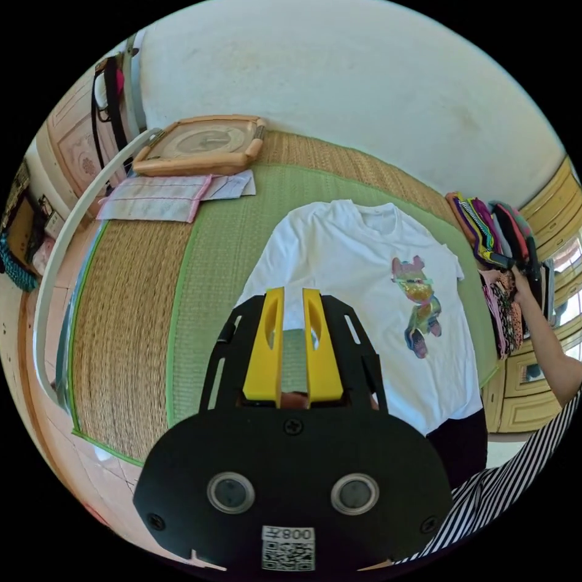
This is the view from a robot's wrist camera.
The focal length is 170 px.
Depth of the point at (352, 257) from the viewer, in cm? about 37.5 centimeters
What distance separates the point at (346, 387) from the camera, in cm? about 6.1 centimeters
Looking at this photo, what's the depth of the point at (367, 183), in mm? about 515 millimeters
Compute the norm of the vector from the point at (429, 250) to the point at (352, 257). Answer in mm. about 341 millimeters
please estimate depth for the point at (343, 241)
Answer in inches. about 15.1 inches
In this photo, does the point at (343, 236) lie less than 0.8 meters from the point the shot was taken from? yes
